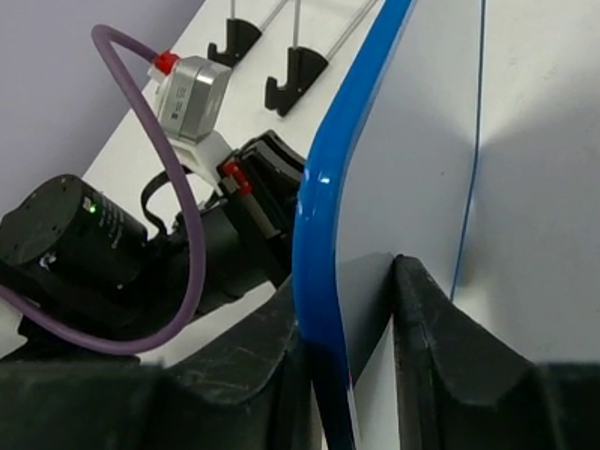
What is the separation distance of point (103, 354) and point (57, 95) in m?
0.54

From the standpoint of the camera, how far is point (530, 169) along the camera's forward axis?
1.225 ft

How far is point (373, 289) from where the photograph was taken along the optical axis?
118mm

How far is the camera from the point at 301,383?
0.240ft

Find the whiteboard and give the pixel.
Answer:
(402, 142)

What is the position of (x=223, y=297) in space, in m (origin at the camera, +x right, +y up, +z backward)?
(-0.045, -0.042, -0.362)

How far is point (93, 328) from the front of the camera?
1.170 ft

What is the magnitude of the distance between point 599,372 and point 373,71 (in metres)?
0.08

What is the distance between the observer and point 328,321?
0.10m

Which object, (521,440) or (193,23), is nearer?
(521,440)

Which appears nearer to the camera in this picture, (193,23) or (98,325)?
(98,325)

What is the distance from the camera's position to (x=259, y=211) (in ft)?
1.09

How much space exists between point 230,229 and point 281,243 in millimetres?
30

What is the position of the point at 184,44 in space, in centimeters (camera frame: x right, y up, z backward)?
(-15.8, 24.9, -81.9)

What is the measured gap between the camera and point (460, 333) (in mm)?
91

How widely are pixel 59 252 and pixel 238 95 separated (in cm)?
37.6

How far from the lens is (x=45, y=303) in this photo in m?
0.34

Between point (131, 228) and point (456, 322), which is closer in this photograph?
point (456, 322)
